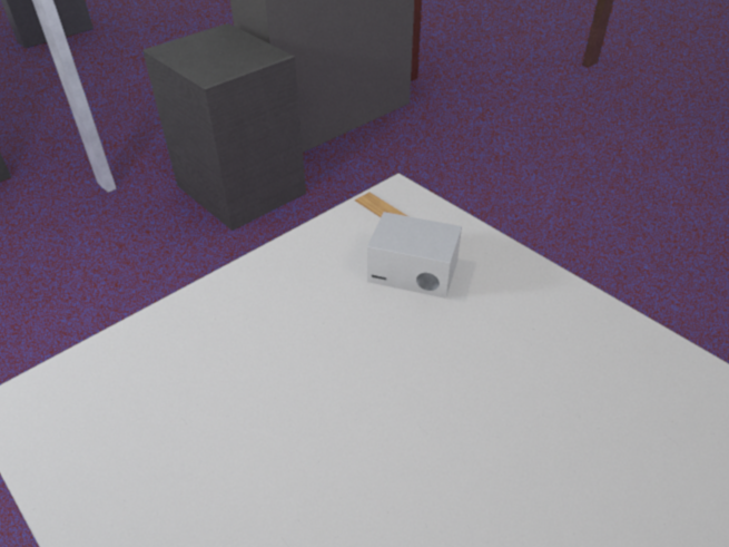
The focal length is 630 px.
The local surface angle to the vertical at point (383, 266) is 0°.
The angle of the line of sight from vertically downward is 48°.
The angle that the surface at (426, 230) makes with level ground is 0°.
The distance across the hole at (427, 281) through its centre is 1.3 inches.
